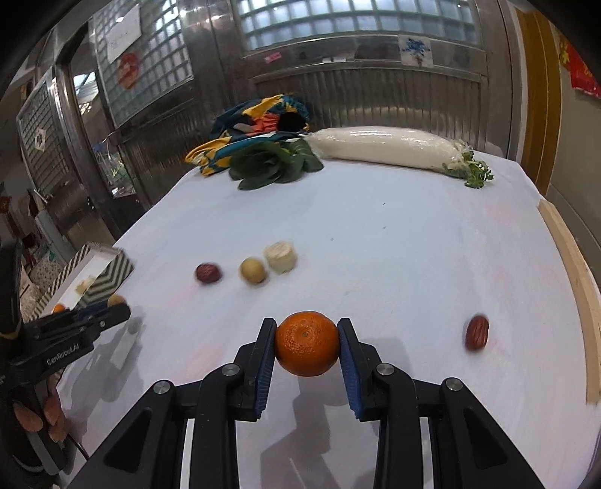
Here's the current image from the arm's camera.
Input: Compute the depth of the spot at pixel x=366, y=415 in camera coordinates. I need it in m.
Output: The spot at pixel x=366, y=415 sits about 0.064 meters away.
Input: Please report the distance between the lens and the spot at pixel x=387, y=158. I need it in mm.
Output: Approximately 350 millimeters.
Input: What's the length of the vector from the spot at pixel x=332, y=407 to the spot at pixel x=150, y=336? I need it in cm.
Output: I get 18.3 centimeters.
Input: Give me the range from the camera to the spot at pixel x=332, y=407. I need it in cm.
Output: 12.8 centimeters, roughly.
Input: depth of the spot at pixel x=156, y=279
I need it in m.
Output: The depth is 0.252 meters.
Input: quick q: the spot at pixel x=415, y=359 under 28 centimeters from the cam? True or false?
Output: True.
